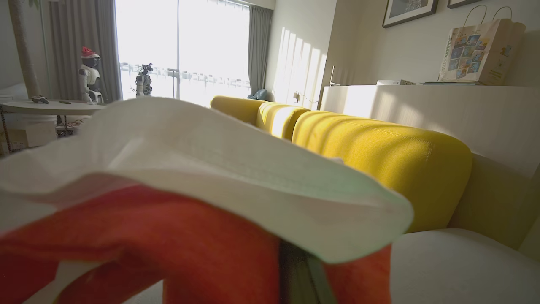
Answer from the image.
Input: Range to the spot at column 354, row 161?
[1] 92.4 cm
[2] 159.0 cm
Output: 1
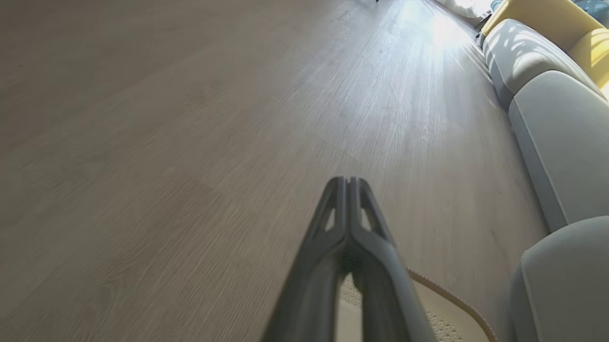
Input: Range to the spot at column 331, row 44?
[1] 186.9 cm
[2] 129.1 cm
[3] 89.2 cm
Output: 2
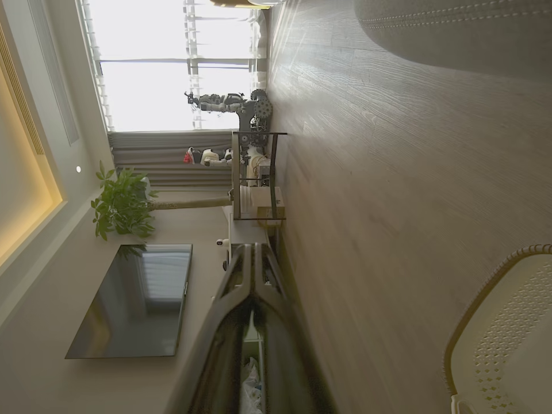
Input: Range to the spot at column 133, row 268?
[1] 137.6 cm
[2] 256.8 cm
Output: 2
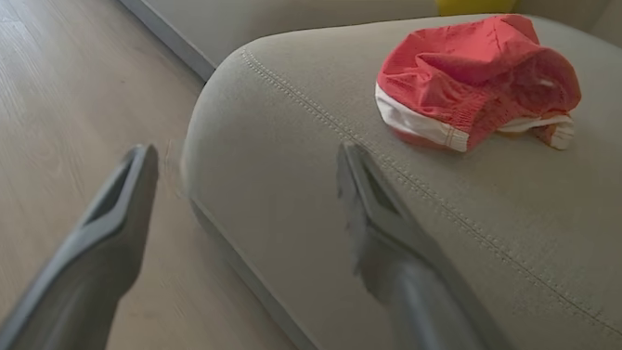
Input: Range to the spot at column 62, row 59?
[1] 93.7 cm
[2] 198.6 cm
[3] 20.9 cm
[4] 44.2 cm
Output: 1
